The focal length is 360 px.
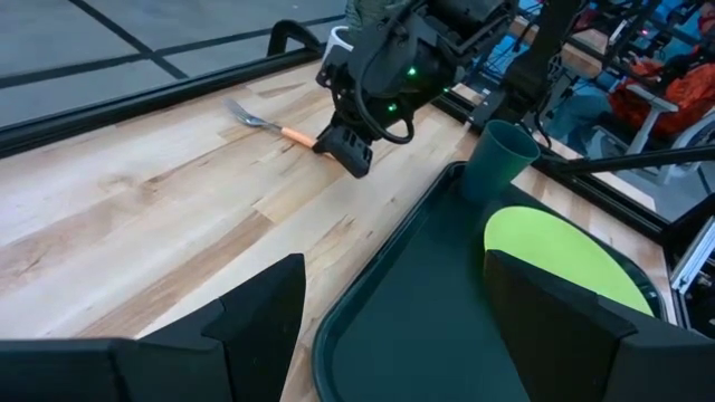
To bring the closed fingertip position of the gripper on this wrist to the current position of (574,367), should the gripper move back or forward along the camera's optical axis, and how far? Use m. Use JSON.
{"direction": "back", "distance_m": 0.042}

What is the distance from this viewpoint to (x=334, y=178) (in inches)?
19.08

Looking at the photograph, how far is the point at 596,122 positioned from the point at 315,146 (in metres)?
2.210

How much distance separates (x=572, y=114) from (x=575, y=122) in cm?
5.3

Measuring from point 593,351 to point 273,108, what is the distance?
1.776 feet

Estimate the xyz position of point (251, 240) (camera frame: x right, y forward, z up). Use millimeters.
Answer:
(-113, 375, -37)

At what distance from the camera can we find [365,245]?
1.380ft

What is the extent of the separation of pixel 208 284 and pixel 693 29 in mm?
2786

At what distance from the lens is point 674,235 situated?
0.635 metres

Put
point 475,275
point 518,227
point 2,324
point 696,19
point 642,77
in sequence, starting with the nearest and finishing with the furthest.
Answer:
1. point 2,324
2. point 475,275
3. point 518,227
4. point 642,77
5. point 696,19

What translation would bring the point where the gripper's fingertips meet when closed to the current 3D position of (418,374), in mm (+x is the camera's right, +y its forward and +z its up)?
(42, 220, -136)

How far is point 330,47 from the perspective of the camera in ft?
2.142

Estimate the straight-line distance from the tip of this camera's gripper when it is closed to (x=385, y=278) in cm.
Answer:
29.0

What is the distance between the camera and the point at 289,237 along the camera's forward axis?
15.49 inches

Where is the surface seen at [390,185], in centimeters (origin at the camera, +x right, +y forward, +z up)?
(4.1, 51.2, 2.6)

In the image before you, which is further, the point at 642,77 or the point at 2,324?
the point at 642,77

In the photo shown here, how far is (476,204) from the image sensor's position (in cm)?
54.1

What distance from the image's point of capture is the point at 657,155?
592 millimetres

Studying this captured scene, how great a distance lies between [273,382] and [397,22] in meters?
0.312

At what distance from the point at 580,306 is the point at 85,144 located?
18.66 inches

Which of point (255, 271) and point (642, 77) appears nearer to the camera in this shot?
point (255, 271)

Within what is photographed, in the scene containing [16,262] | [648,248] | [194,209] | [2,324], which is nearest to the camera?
[2,324]

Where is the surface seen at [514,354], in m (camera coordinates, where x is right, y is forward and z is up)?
(0.039, 0.090, -0.038)

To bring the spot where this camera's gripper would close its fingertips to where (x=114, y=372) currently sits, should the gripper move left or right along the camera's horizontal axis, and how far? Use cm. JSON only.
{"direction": "left", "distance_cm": 3.5}

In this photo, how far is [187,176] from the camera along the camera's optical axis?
0.404m

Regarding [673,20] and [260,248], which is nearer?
[260,248]

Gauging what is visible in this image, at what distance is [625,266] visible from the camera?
1.776ft
